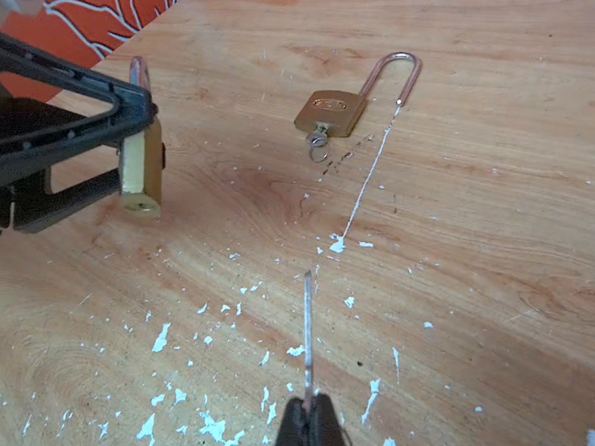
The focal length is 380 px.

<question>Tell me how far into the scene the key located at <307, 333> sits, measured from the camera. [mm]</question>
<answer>249</answer>
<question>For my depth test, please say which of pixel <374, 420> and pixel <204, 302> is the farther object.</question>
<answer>pixel <204, 302></answer>
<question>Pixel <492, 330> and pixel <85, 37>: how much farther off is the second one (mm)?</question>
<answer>444</answer>
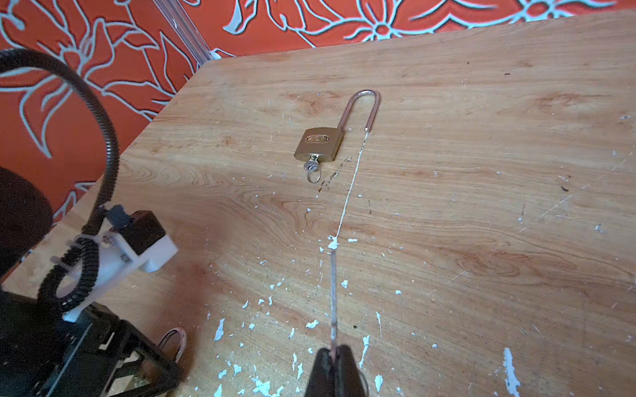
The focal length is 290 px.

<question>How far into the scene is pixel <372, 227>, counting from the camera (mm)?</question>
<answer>301</answer>
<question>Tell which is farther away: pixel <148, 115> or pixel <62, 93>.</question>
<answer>pixel <148, 115></answer>
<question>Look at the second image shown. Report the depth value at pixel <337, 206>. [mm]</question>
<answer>335</answer>
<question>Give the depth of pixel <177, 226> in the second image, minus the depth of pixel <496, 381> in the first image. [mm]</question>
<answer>227</answer>
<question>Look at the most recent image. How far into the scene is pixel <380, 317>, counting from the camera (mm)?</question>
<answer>249</answer>
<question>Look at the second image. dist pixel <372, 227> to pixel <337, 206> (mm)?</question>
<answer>52</answer>
